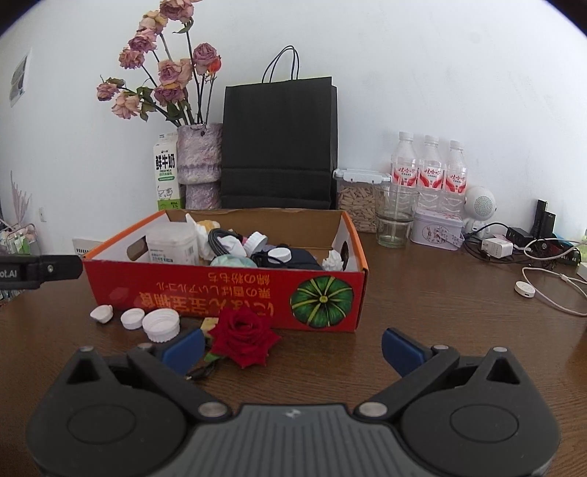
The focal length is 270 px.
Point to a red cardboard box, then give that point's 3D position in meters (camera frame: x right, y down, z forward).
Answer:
(228, 293), at (-0.064, 0.028, 0.259)

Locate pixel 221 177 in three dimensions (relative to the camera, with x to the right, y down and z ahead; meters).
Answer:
(-0.170, -0.205, 0.598)

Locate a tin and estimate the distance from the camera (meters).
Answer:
[436,228], 0.492 meters

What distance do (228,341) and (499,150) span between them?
2.351ft

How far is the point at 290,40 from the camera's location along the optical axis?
1.691ft

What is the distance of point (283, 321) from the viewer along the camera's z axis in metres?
0.269

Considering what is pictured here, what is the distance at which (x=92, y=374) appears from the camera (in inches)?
2.56

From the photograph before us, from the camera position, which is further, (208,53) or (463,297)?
(208,53)

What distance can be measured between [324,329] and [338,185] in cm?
36.1

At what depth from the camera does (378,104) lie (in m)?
0.540

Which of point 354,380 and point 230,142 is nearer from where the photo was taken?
point 354,380

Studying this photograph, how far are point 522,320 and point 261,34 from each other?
2.701 ft

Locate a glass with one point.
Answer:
(396, 217)

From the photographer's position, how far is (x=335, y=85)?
1.791ft

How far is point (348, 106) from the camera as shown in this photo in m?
0.562

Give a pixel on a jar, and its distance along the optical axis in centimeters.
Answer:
(357,200), 54.4 centimeters

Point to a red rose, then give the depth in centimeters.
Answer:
(241, 339), 21.9 centimeters

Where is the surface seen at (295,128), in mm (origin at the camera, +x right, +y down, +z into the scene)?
(3, -281, 512)

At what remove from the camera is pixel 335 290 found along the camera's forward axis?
24.8cm

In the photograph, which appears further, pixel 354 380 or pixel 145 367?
pixel 354 380

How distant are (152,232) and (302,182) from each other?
0.337m

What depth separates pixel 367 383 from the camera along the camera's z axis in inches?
8.27
